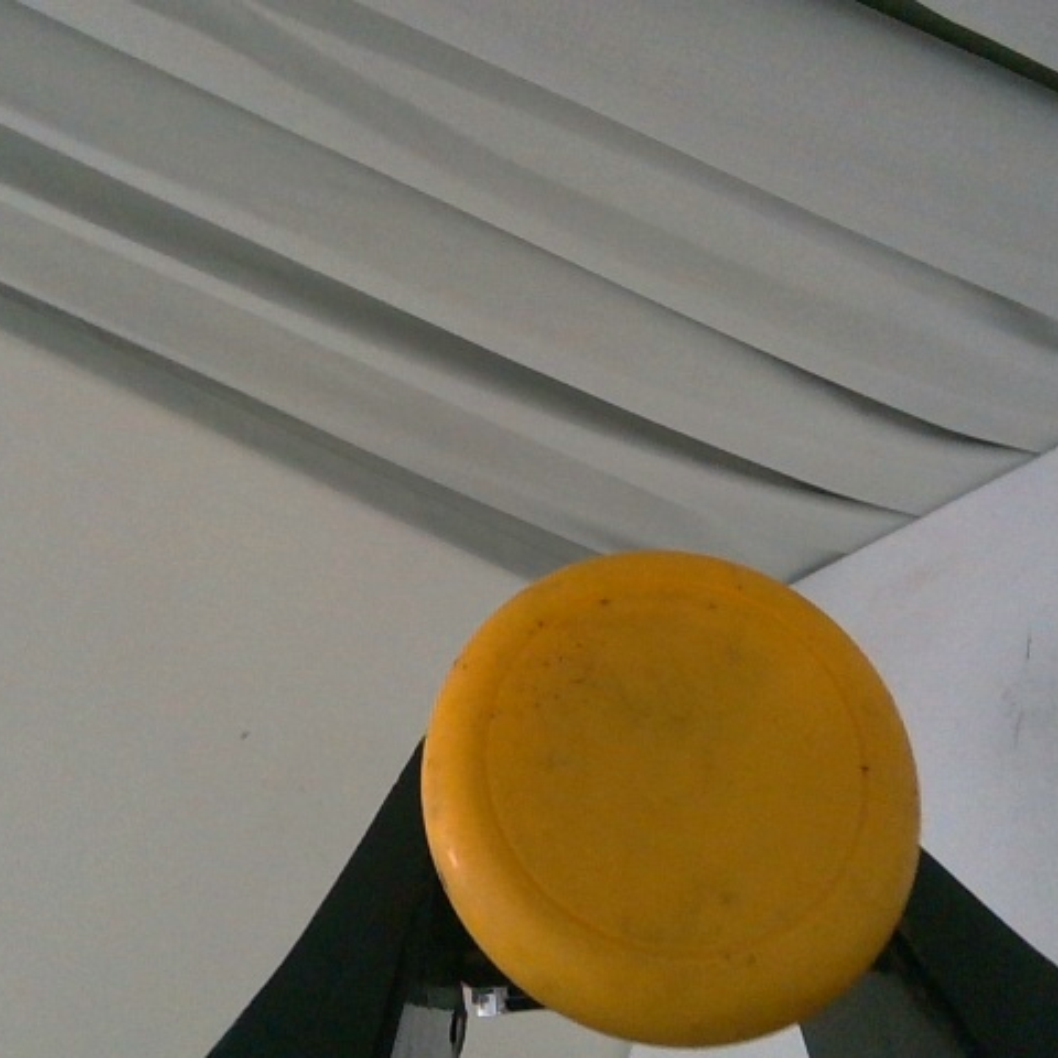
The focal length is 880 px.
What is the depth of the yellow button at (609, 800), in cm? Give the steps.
Actual span: about 3.7 cm
Edge pixels: (424, 800), (915, 800)
Apparent span = 915 - 424 = 491 px
Depth = focal length * actual span / apparent span = 880 * 3.7 / 491 = 6.6 cm
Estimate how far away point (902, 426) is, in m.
0.559
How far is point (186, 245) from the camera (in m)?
0.629
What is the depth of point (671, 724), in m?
0.066
